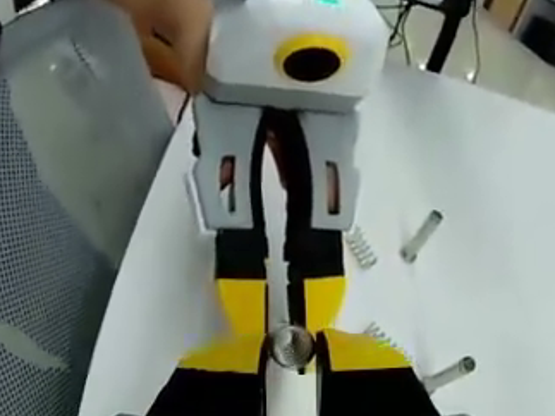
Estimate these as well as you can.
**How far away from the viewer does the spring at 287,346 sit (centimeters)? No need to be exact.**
12 centimeters from the camera.

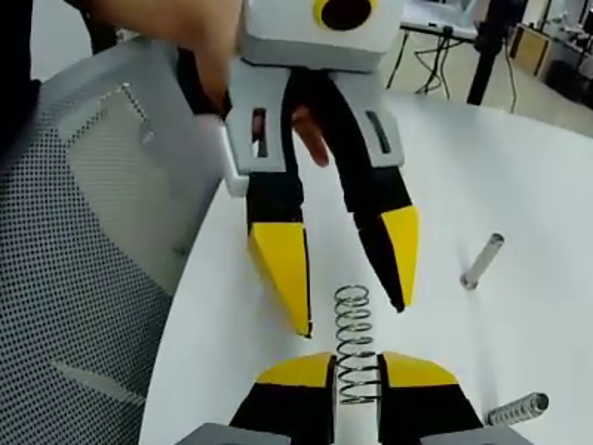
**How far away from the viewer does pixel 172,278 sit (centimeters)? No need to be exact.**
26 centimeters from the camera.

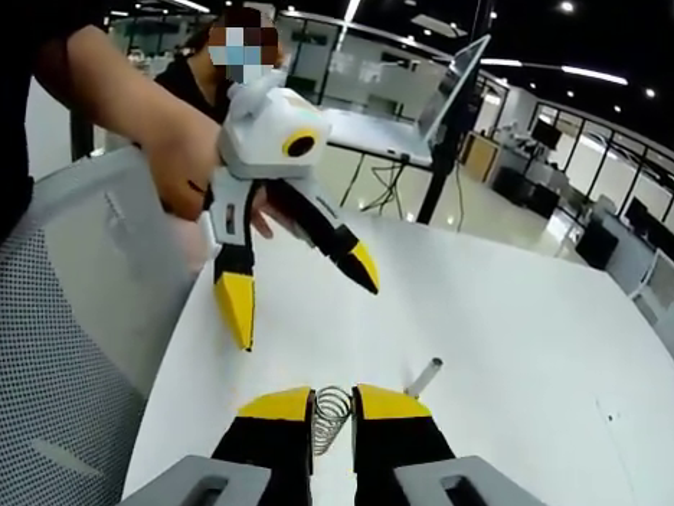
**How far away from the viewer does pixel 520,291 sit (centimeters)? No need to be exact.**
51 centimeters from the camera.

